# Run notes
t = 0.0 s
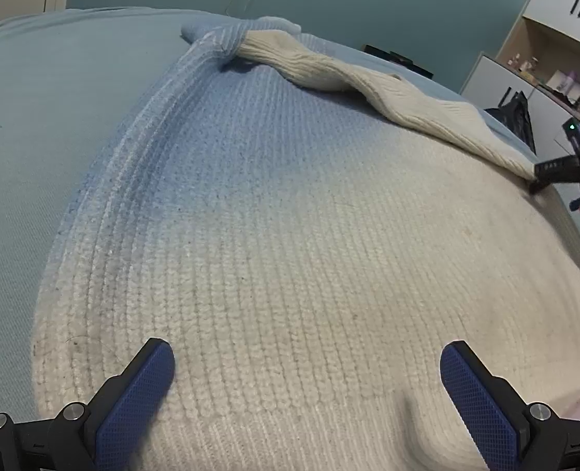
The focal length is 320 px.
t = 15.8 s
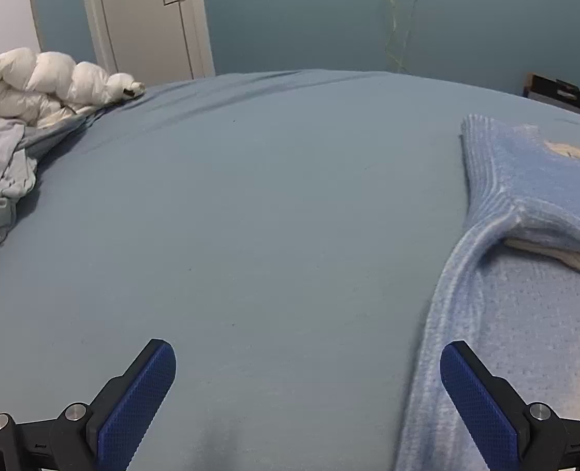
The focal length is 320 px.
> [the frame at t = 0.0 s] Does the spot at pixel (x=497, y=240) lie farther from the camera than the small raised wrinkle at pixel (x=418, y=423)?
yes
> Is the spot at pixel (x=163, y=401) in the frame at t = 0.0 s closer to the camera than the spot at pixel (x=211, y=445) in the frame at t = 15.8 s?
yes
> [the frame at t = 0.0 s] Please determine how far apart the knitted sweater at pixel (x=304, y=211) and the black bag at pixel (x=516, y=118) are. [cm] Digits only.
148.1
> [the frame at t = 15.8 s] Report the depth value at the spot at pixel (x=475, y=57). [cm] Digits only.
115.3
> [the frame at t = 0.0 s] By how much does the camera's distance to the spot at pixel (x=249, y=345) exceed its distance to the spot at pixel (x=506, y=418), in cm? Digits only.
6.5
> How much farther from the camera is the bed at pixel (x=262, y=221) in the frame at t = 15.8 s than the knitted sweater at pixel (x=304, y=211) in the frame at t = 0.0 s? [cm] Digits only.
11.2
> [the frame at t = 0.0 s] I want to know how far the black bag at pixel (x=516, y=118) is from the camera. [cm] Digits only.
112.2
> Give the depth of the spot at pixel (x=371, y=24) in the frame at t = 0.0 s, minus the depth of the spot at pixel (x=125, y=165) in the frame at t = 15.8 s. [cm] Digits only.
96.1
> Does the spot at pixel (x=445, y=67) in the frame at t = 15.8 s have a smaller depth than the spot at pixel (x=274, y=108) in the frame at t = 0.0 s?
no
